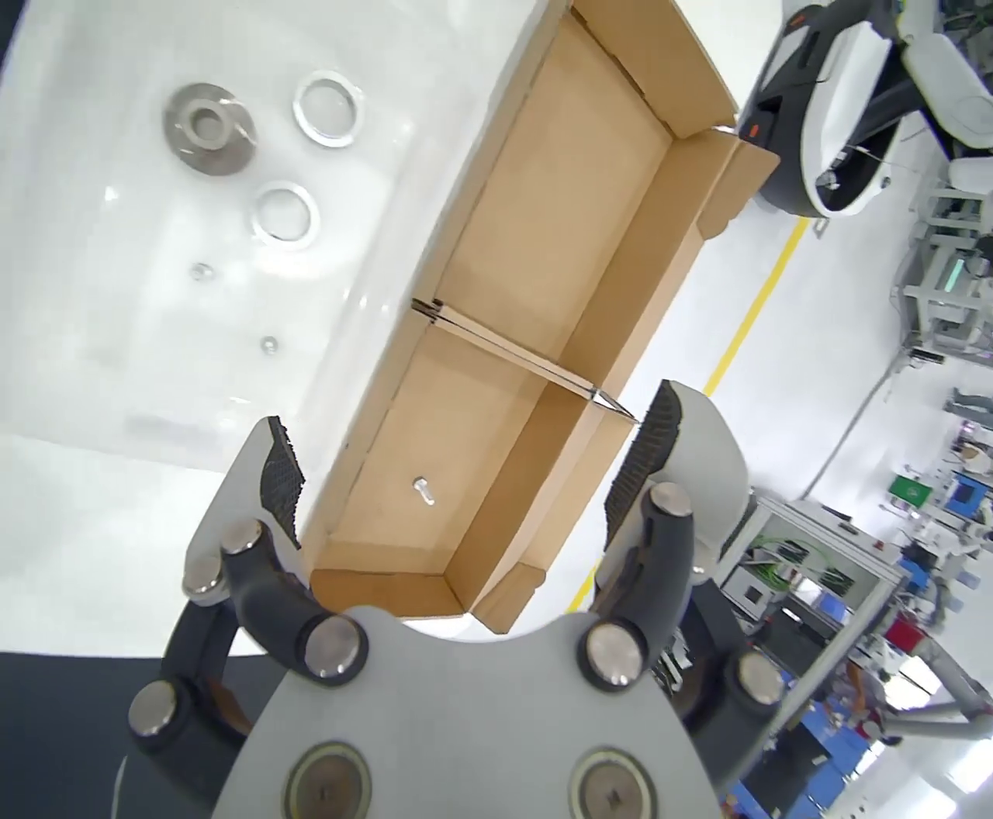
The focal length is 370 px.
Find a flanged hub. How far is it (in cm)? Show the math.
Position in the image: (208, 129)
Endpoints: (180, 160), (238, 102)
Apparent span = √((238 − 180)² + (160 − 102)²) = 82 px
True span ≈ 5.5 cm
Depth = focal length × true span / apparent span = 370 × 5.5 / 82 = 24.8 cm
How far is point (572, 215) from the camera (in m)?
0.389
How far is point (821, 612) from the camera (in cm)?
227.5
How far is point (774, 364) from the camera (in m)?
2.057
